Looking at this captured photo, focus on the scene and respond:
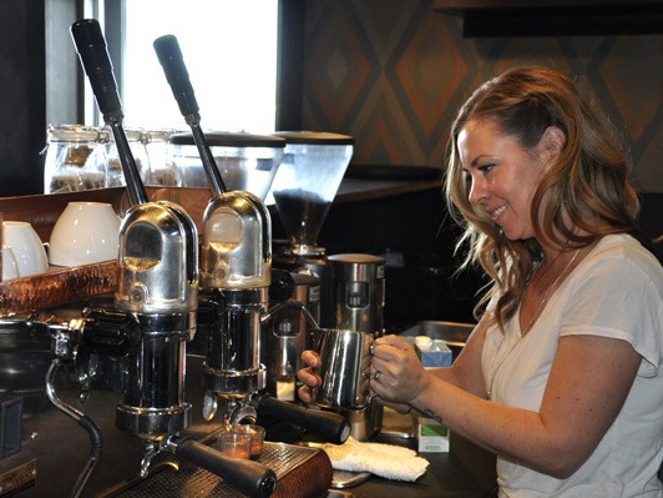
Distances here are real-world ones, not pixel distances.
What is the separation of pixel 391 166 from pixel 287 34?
2.52ft

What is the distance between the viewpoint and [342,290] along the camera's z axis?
186cm

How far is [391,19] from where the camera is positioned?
4469mm

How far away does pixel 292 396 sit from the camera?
5.73 feet

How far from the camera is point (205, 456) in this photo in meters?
1.01

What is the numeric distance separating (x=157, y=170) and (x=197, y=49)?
2648mm

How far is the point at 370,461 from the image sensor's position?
1.58 meters

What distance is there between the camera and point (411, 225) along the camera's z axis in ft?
12.4

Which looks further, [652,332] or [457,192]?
[457,192]

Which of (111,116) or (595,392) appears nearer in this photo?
(111,116)

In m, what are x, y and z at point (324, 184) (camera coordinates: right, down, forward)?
(-0.01, -0.13, 2.07)

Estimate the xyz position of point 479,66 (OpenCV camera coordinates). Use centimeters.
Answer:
(63, -77, 435)

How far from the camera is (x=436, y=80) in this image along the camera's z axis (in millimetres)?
4415

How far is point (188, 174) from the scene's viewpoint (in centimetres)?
171

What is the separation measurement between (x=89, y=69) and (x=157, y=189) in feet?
1.31

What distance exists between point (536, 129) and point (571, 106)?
6cm

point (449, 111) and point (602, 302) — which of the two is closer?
point (602, 302)

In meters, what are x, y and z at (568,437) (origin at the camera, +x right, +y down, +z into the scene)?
(0.31, 0.24, 1.33)

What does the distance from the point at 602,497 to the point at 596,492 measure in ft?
0.04

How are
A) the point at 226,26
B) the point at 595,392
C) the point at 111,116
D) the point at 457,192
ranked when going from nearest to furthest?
1. the point at 111,116
2. the point at 595,392
3. the point at 457,192
4. the point at 226,26

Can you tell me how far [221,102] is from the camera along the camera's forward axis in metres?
4.25

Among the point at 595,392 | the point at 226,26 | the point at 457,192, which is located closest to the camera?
the point at 595,392

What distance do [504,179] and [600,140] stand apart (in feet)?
0.51
